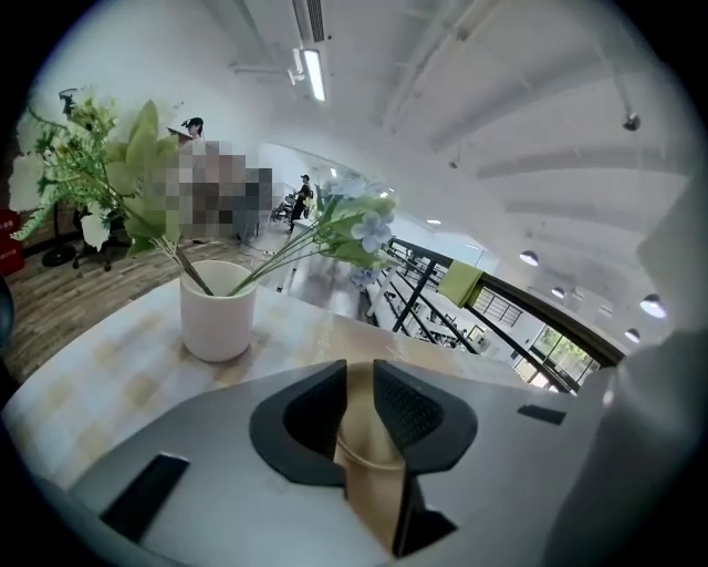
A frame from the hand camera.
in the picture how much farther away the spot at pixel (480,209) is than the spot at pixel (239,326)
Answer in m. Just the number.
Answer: 2.981
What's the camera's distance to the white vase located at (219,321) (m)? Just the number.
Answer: 0.129
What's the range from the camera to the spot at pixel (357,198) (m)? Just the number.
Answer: 0.165
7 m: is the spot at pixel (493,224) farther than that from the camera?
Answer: no
